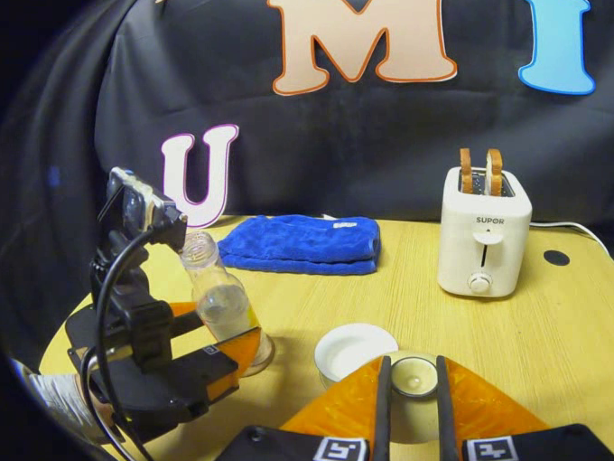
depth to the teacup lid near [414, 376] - 5 in
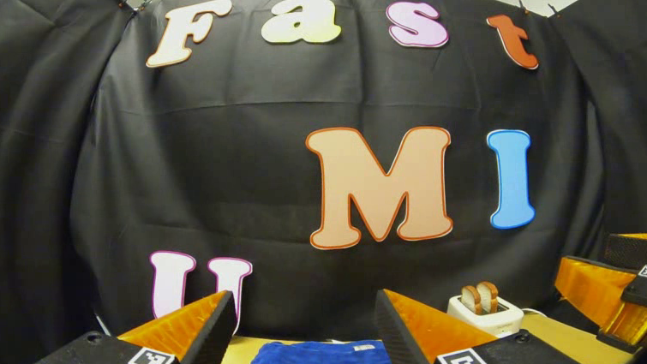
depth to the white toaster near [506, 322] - 15 in
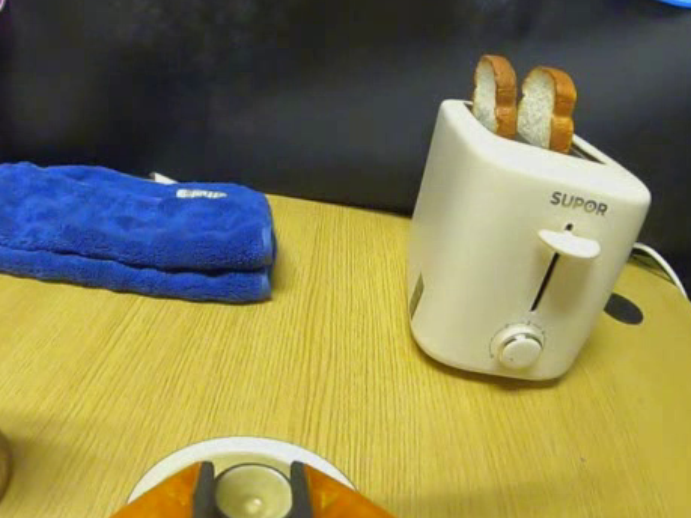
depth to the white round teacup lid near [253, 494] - 5 in
